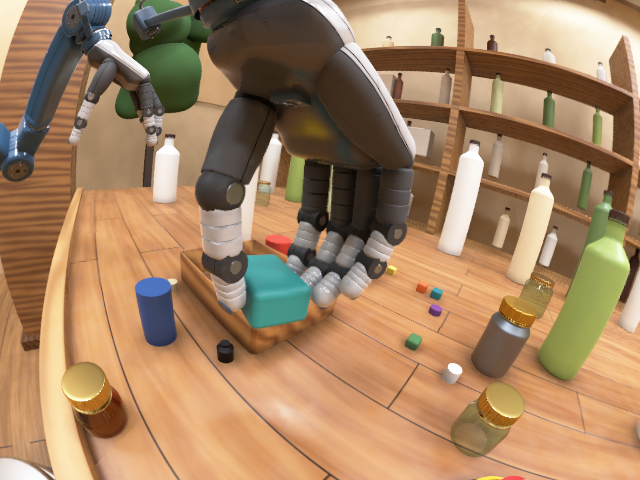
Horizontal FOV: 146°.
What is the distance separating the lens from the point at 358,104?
0.107 meters

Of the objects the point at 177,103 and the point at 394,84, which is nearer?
the point at 177,103

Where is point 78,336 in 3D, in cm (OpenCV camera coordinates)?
(-32.7, 13.1, 20.8)

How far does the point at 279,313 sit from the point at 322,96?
14.7 cm

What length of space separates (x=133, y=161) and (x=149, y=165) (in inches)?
37.03

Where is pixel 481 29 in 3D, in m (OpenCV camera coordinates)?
(1.662, -2.166, 1.539)

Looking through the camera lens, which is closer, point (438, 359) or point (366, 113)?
point (366, 113)

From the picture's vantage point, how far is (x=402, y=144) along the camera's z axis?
0.135m

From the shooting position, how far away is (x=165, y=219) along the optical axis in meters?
0.739

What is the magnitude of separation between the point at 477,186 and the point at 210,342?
1038 mm

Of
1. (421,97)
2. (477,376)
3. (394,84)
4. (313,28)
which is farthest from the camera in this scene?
(421,97)

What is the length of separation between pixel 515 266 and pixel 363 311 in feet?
2.412

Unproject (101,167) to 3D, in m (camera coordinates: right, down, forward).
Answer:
(-1.997, -0.663, 1.611)

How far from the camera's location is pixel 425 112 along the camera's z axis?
1.686 meters

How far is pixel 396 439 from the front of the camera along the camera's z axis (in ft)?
0.648

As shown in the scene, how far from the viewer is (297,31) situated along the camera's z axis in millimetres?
79

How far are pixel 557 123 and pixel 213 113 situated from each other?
343.3cm

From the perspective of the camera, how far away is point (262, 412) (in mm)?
213

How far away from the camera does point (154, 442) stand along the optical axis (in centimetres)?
13.9

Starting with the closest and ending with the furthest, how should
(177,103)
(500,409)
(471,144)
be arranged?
(500,409)
(471,144)
(177,103)

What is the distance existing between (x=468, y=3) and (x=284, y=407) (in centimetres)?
347.3

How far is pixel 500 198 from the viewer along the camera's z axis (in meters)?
1.837

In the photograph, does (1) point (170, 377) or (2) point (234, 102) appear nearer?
(2) point (234, 102)
